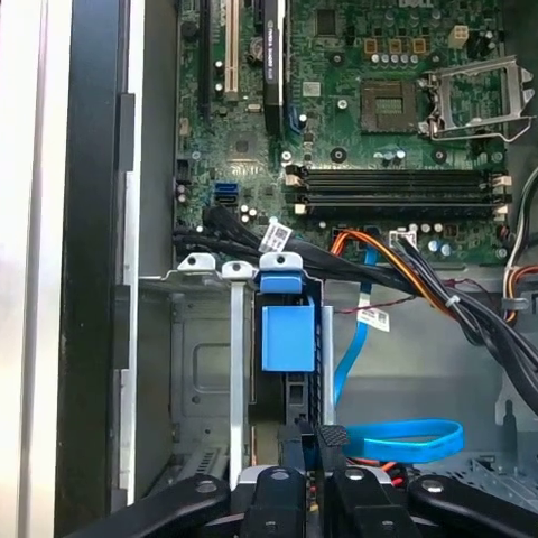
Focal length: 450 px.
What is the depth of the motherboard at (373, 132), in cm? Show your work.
Physical size ≈ 23.1 cm
Edges: (178, 132), (493, 132)
Size in pixels = 493 - 178 = 315 px
Distance = focal length · physical size / size in pixels = 450 · 23.1 / 315 = 33.0 cm
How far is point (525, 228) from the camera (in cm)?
32.2
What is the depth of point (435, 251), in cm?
32.4
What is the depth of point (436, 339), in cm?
33.9
